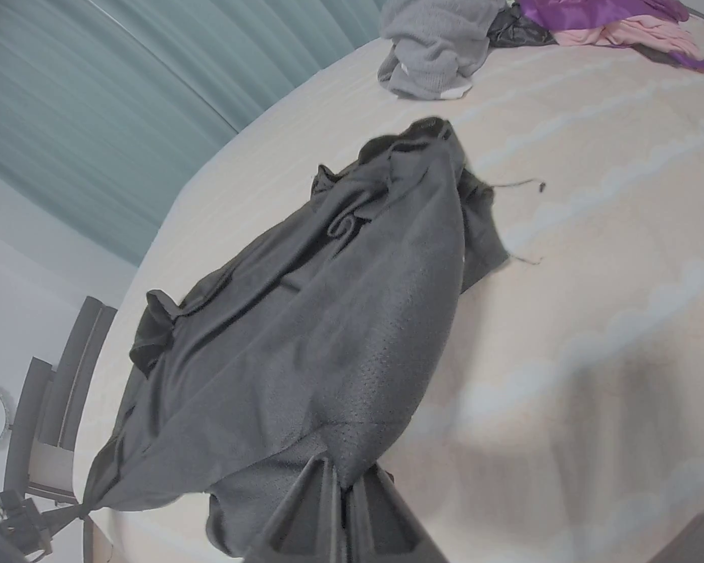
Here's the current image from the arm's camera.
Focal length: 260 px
Which is at a greater distance from the camera, the spot at pixel [340, 139] or the spot at pixel [424, 409]?

the spot at pixel [340, 139]

What is the true 3D distance from the spot at pixel [340, 139] to the spot at pixel [215, 306]? Don't use digits.

twenty-seven centimetres

Taking 22 centimetres as the threshold, is the spot at pixel [509, 279] beyond it from the camera?

no

Need depth of the spot at pixel [215, 306] from the camera. Don't use digits.

twenty-seven centimetres

Less than 100 centimetres between the lens and the spot at pixel [347, 87]?

yes

What's the camera's distance to the spot at pixel [554, 426]? Don't use digits.

eight centimetres

Depth reading at the spot at pixel [521, 371]? Don't use digits.

ten centimetres

